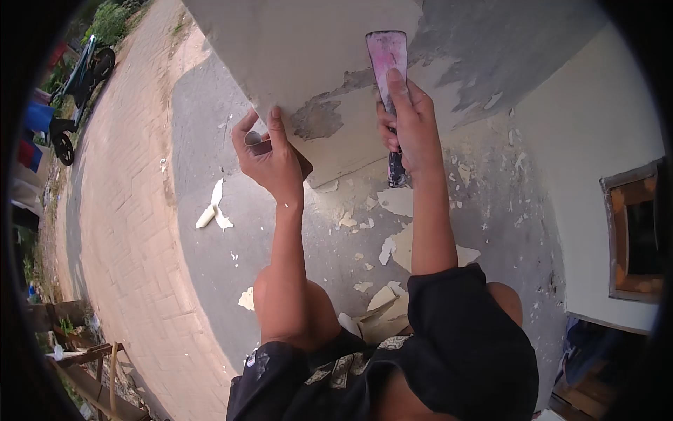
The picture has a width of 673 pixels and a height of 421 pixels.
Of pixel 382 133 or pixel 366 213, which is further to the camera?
pixel 366 213

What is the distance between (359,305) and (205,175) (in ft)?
2.542

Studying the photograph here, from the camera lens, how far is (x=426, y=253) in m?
0.295

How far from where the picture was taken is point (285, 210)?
0.861 feet

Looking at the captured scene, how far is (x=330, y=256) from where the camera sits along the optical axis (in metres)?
0.640

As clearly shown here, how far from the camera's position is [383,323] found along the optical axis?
0.586 m

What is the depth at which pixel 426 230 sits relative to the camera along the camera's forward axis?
279 millimetres

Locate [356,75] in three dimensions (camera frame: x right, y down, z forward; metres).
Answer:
(0.017, -0.162, 0.219)

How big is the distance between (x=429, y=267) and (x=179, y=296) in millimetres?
1009

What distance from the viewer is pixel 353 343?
44.9 cm

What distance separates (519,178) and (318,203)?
0.739m

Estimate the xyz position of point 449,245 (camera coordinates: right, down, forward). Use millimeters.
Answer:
(158, 51, 289)

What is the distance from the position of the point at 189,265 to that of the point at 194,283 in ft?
0.249

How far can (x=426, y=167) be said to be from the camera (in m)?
0.218

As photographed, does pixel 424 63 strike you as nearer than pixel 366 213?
Yes

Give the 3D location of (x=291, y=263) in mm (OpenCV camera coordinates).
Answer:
(-68, 68, 274)

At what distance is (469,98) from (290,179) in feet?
1.528

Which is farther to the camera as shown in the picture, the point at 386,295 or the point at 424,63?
the point at 386,295

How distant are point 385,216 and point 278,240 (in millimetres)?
421

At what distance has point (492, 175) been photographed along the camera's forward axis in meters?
0.608

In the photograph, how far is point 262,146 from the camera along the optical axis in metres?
0.230
